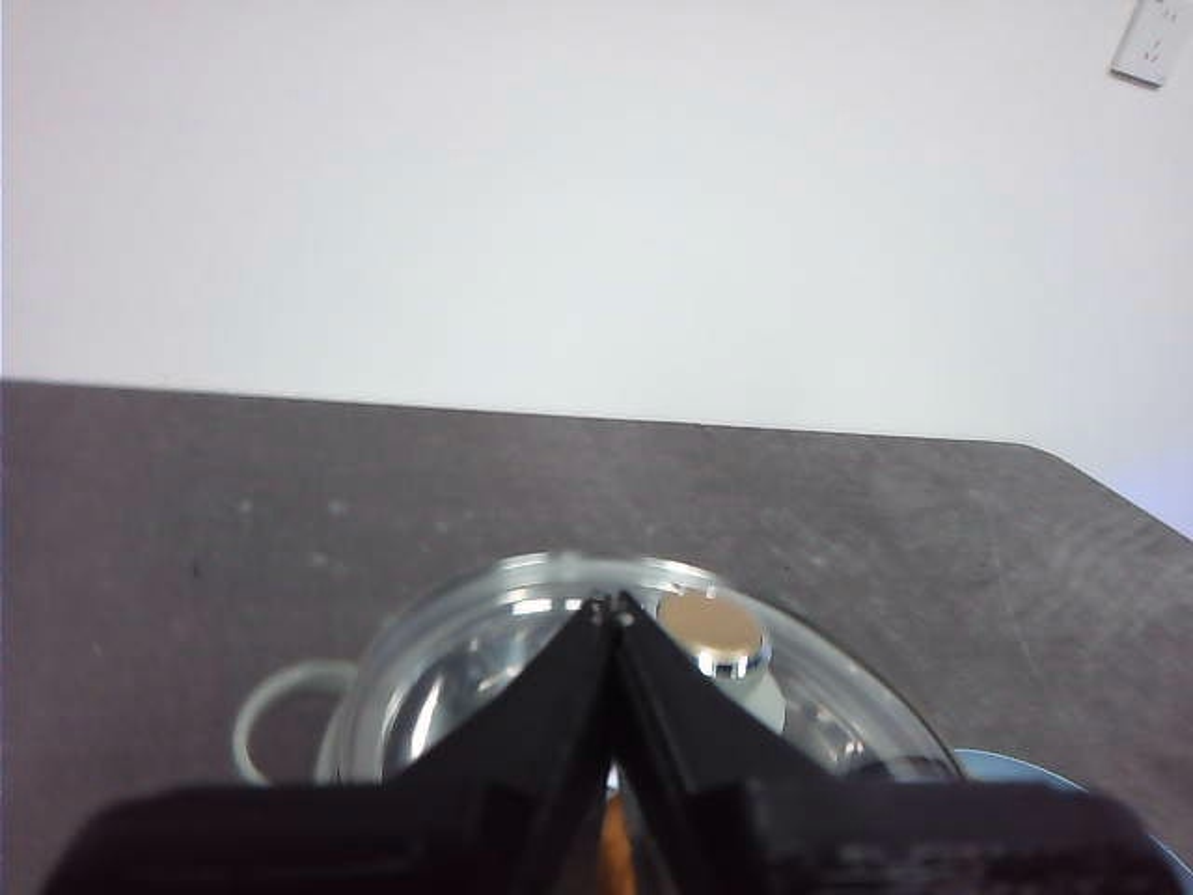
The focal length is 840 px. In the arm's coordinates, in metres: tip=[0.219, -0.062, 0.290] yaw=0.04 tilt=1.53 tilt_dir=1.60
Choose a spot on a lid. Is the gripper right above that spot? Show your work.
Lid: pixel (465, 664)
Spot straight below the gripper: below the image
Offset right in the image ≈ -0.028 m
Offset up in the image ≈ 0.186 m
Image right, in the arm's axes = (cos(yaw), sin(yaw)) = (cos(0.04), sin(0.04)) = (0.999, 0.040)
Image up, in the arm's axes = (-sin(yaw), cos(yaw)) = (-0.040, 0.999)
Move = offset right · image right + offset up · image up = -0.028 · (0.999, 0.040) + 0.186 · (-0.040, 0.999) = (-0.035, 0.185) m
Goal = tip + move = (0.219, -0.062) + (-0.035, 0.185) = (0.184, 0.123) m
Distance to move = √((-0.035)² + 0.185²) = 0.188 m
Lined up (within 0.02 m)? 0.188 ≥ 0.02, so no
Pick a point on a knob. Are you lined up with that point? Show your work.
Knob: pixel (713, 634)
Spot straight below the gripper: below the image
Offset right in the image ≈ 0.055 m
Offset up in the image ≈ 0.130 m
Image right, in the arm's axes = (cos(yaw), sin(yaw)) = (cos(0.04), sin(0.04)) = (0.999, 0.040)
Image up, in the arm's axes = (-sin(yaw), cos(yaw)) = (-0.040, 0.999)
Move = offset right · image right + offset up · image up = 0.055 · (0.999, 0.040) + 0.130 · (-0.040, 0.999) = (0.050, 0.132) m
Goal = tip + move = (0.219, -0.062) + (0.050, 0.132) = (0.269, 0.070) m
Distance to move = √(0.050² + 0.132²) = 0.141 m
Lined up (within 0.02 m)? 0.141 ≥ 0.02, so no
